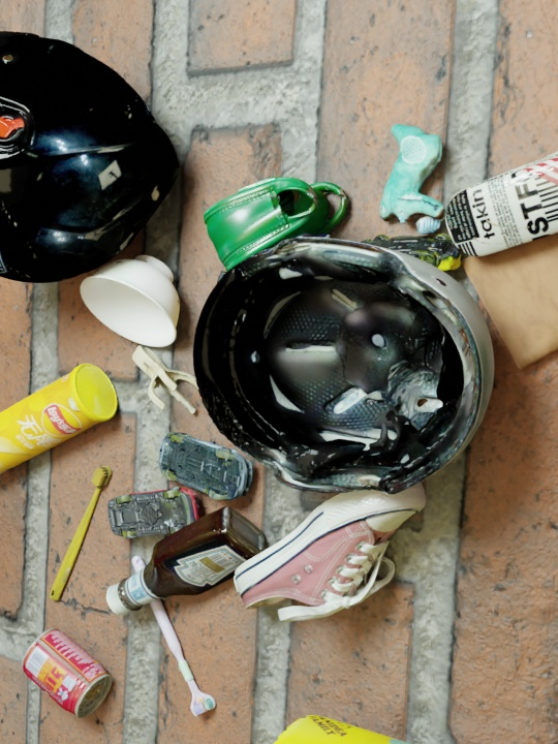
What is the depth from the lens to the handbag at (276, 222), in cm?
91.7
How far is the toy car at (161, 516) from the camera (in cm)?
106.4
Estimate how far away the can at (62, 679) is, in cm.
113.4
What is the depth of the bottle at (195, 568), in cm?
103.2
